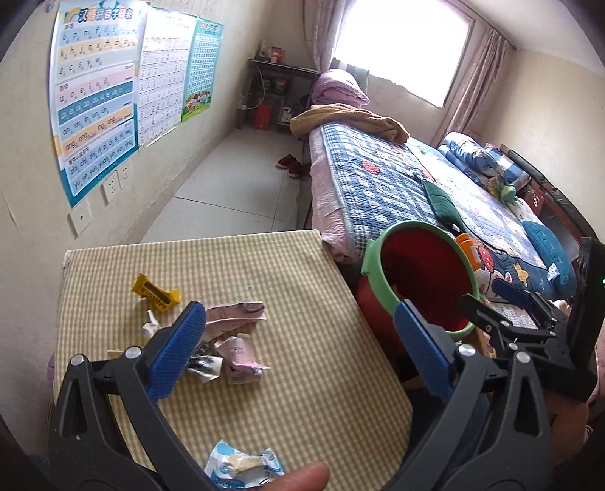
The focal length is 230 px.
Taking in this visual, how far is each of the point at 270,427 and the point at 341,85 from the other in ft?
7.086

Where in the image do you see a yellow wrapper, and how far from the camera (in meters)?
(155,293), 0.277 meters

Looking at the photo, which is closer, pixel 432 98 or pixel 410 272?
pixel 410 272

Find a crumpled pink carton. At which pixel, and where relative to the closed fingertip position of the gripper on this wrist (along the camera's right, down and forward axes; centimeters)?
(242, 357), offset (-7.5, 12.0, 13.4)

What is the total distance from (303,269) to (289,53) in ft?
8.203

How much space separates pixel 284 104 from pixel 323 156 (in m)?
1.755

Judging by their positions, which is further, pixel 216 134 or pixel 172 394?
pixel 216 134

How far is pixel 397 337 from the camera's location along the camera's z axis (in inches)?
12.93

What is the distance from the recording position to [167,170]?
3.358ft

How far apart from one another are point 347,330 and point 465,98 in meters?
3.046

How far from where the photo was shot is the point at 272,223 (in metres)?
1.201

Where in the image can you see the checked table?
[303,378]

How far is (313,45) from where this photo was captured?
1758 millimetres

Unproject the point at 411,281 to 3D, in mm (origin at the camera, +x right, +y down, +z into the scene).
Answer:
(266, 108, 506)

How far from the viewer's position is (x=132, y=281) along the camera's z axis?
30.9 cm

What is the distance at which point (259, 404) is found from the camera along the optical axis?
24.3 centimetres

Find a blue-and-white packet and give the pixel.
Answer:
[242, 465]

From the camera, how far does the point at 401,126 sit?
1314 mm

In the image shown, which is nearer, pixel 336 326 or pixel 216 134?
pixel 336 326

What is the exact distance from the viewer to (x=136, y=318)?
271 millimetres

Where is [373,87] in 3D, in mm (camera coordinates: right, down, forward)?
(818, -1682, 2138)
